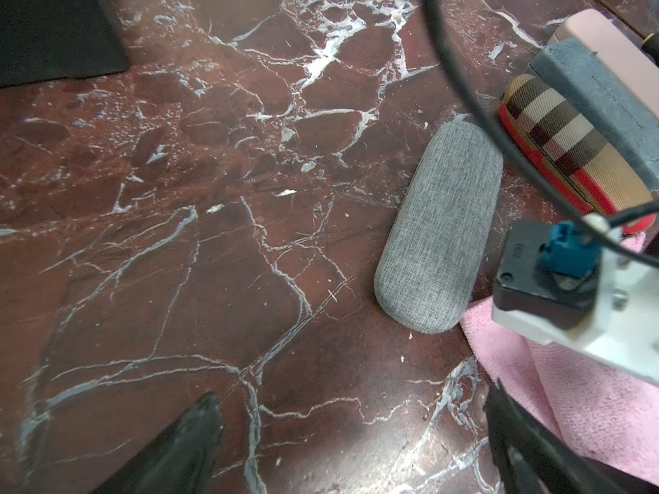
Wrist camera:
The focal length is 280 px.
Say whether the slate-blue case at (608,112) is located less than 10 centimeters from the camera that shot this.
no

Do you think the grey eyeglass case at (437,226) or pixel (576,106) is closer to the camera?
The grey eyeglass case at (437,226).

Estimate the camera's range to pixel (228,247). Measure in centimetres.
Pixel (228,247) sits about 19.3 centimeters away.

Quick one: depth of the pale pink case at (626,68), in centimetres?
I'd estimate 26.4 centimeters.

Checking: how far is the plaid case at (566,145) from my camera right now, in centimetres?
21.4 centimeters.

